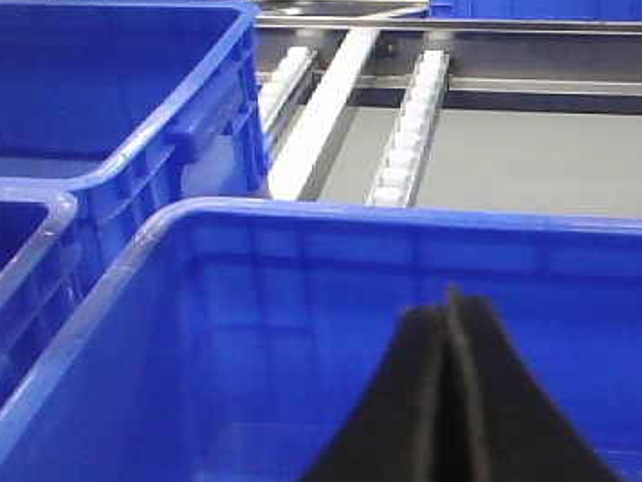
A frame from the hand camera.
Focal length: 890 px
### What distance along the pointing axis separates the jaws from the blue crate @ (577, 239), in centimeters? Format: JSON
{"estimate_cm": 32.1}

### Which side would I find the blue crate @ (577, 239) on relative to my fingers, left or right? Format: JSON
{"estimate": "right"}

